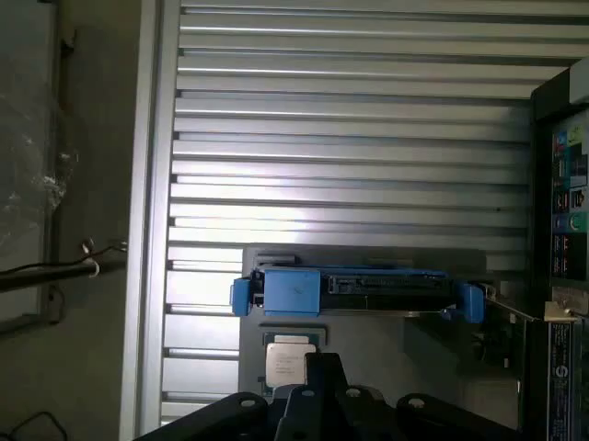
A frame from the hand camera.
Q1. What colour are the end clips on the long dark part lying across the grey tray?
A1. Bright blue

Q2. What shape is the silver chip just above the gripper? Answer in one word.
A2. Square

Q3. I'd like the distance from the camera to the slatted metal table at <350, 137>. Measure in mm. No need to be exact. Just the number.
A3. 330

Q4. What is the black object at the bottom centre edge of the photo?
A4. A robot gripper

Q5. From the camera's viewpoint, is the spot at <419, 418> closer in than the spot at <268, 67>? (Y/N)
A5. Y

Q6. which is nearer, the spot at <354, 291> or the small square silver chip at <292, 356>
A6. spot at <354, 291>

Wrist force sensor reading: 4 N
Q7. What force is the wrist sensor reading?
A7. The wrist force sensor reads 4 N.

